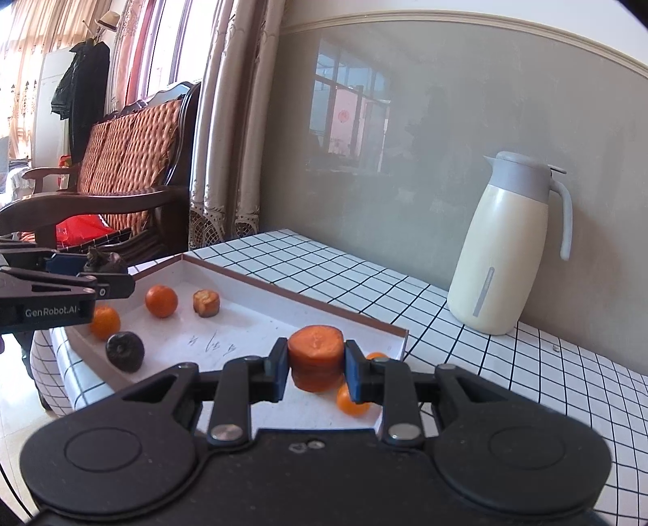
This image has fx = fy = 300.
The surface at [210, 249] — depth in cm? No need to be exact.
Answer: 58
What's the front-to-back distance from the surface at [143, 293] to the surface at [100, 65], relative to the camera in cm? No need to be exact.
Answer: 100
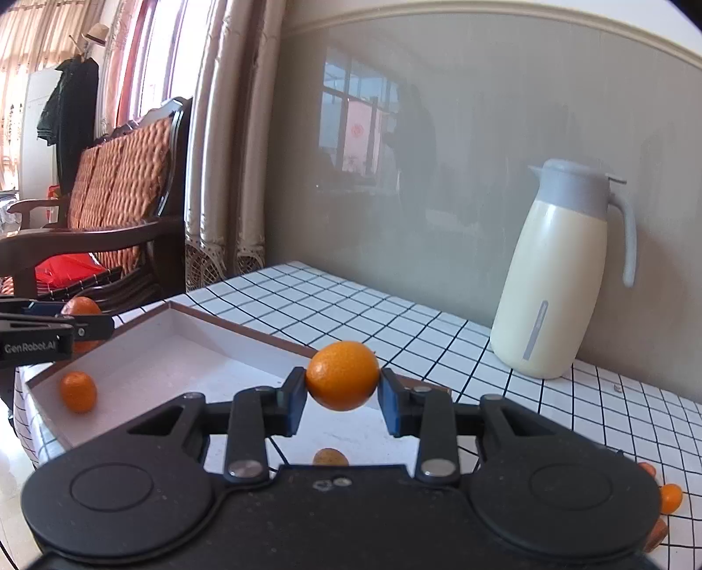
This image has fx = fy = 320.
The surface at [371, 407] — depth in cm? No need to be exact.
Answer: 31
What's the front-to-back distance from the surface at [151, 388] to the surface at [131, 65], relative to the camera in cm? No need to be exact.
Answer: 98
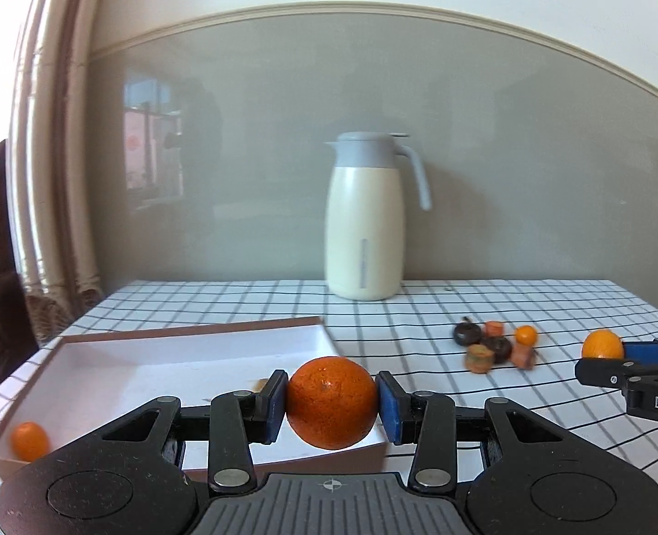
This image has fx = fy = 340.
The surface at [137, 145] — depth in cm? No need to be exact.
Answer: 63
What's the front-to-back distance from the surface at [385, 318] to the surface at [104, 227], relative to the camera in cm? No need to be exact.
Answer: 16
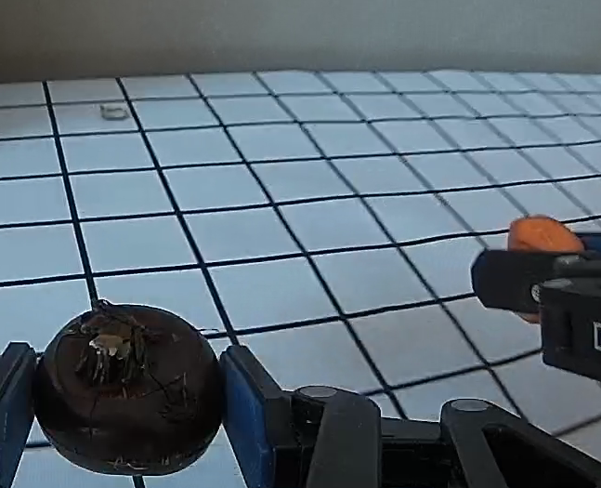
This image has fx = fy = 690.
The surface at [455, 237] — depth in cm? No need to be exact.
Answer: 35
